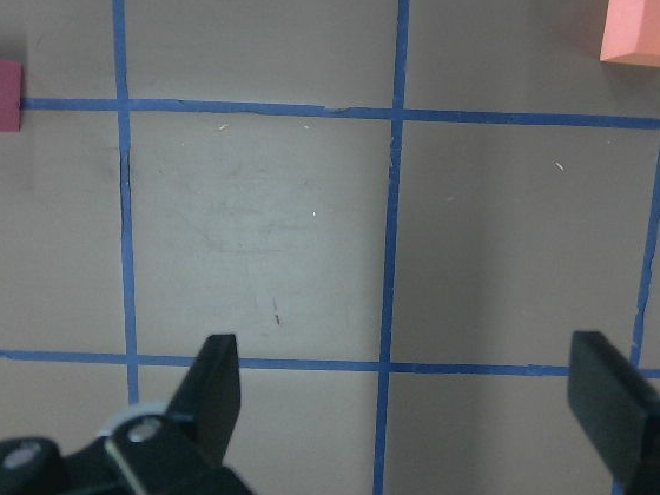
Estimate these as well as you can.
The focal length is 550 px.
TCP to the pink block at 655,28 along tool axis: 29 cm
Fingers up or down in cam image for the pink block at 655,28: up
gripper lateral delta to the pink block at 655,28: 20 cm to the right
